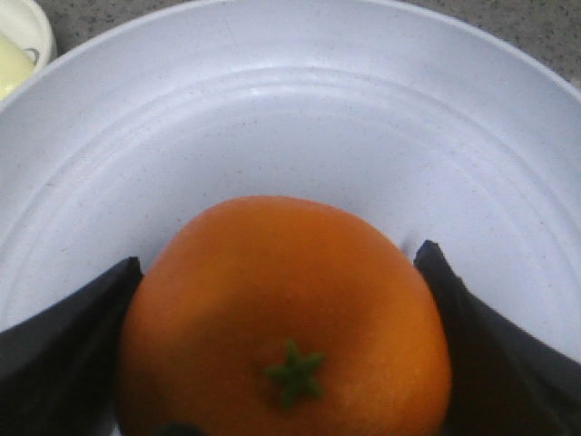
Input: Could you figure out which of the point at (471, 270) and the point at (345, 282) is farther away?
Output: the point at (471, 270)
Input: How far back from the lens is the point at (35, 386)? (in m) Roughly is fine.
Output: 0.07 m
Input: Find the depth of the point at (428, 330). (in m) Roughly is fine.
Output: 0.09 m
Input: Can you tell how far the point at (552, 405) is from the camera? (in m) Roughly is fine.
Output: 0.07 m
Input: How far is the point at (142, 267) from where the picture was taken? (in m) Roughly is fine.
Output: 0.14 m
